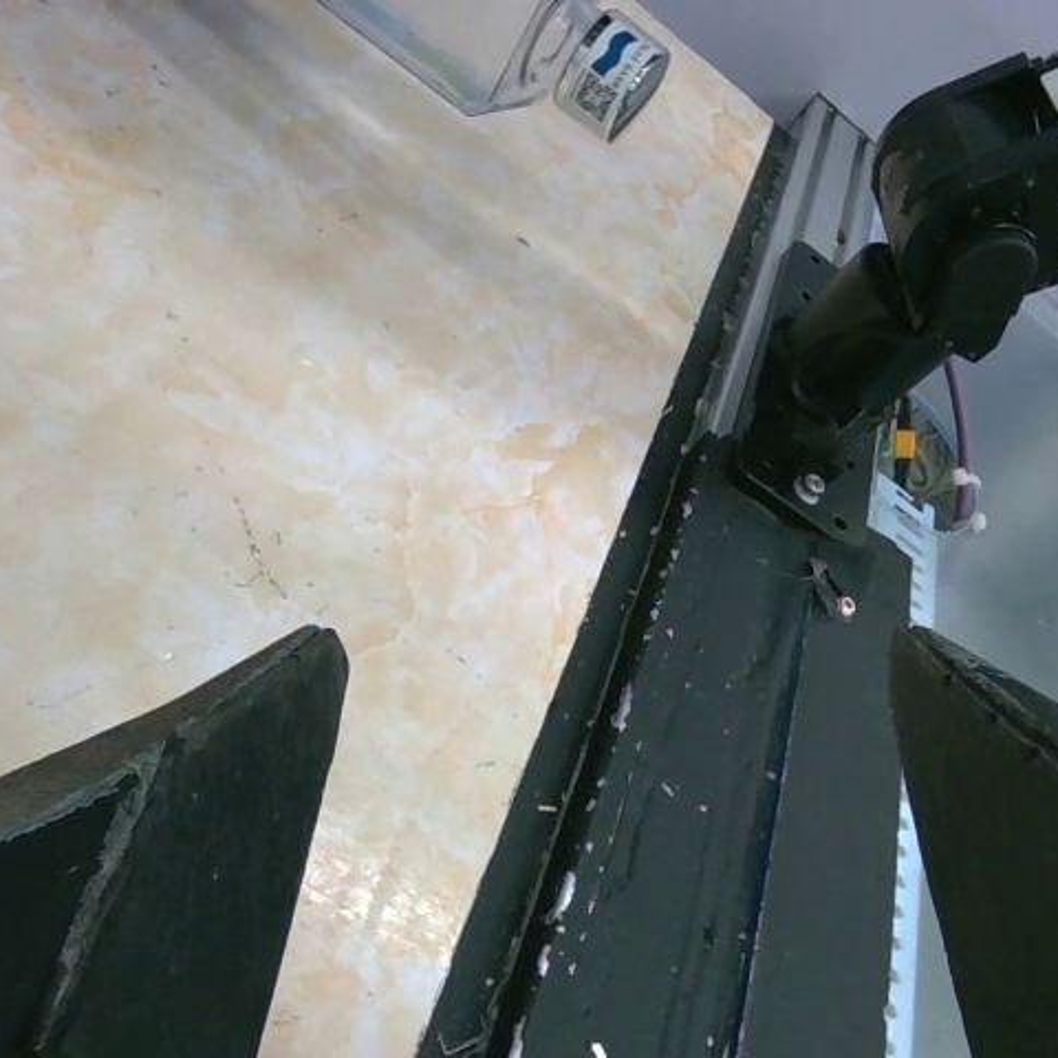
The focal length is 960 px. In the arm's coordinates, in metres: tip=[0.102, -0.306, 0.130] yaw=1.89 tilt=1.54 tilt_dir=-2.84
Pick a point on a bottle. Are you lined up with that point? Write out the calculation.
Bottle: at (497, 54)
Going straight down, the gripper lands at: (362, 873)
Gap right in the image ~ -0.027 m, ignoring height (the point only appears right of the landing spot because of the viewpoint)
Gap up in the image ~ 0.211 m
Image right, in the arm's axes = (cos(yaw), sin(yaw)) = (cos(1.89), sin(1.89)) = (-0.314, 0.949)
Image up, in the arm's axes = (-sin(yaw), cos(yaw)) = (-0.949, -0.314)
Move = gap right * image right + gap up * image up = -0.027 * (-0.314, 0.949) + 0.211 * (-0.949, -0.314) = (-0.192, -0.092) m
Target = tip + move = (0.102, -0.306) + (-0.192, -0.092) = (-0.090, -0.398) m
Distance to move = sqrt((-0.192)**2 + (-0.092)**2) = 0.213 m
Lined up (within 0.02 m)? 0.213 >= 0.02, so no
